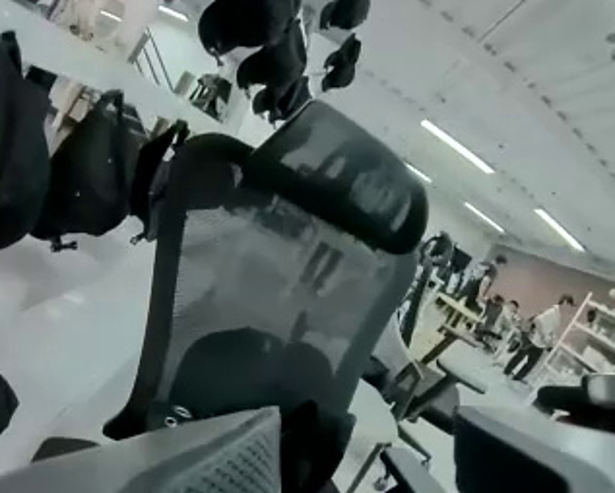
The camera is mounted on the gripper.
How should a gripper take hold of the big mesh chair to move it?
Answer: Grip the solid frame at the edge of the backrest rather than the mesh, and pull slowly so the chair doesn't tip.
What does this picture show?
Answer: A tilted view of a large indoor workspace, with a dark mesh-backed office chair up close, black bags and caps hanging nearby, and people near tables and shelves in the background.
whats closer to the camera the spot at (449, 183) or the chair at (278, 272)
Answer: chair at (278, 272)
Verify: the spot at (427, 45) has smaller depth from the camera than the spot at (454, 228).
Answer: Yes.
How much further from the camera does the spot at (429, 408) appear to be than the spot at (334, 319), in meters? Just the number.
Answer: 0.55
How far do you reckon the chair at (278, 272) is from the spot at (544, 255), in meters? Just the number.
Answer: 5.50
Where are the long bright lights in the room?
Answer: On the ceiling
